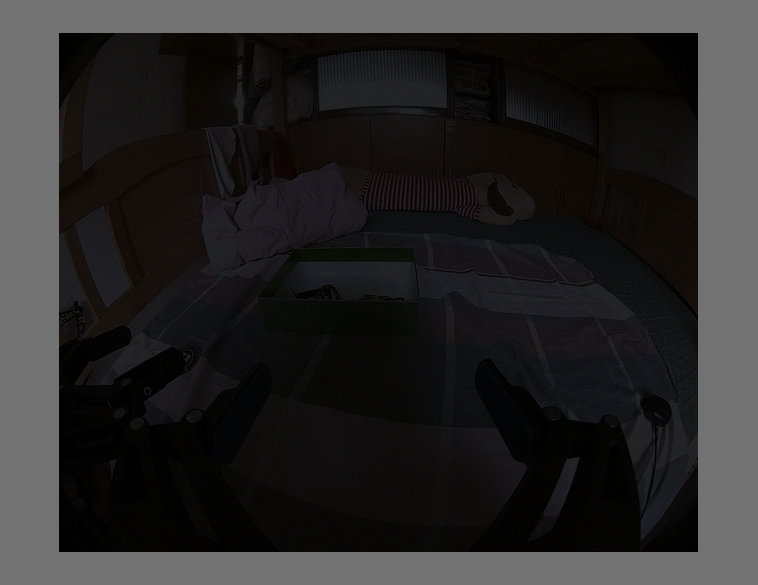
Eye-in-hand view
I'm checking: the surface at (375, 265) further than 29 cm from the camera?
yes
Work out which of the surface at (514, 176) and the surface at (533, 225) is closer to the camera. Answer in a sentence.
The surface at (533, 225) is nearer.
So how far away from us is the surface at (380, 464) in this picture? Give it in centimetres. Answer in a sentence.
It's about 23.1 cm away.
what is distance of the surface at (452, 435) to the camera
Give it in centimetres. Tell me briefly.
Maybe 25.6 cm.
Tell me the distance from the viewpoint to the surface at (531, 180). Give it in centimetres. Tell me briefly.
Looks like 107.8 cm.
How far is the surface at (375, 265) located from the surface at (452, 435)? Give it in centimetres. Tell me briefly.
Straight line: 39.5 cm.
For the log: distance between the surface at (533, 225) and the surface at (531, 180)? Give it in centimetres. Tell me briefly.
Roughly 38.8 cm in a straight line.
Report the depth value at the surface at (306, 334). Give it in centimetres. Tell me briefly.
Around 42.0 cm.
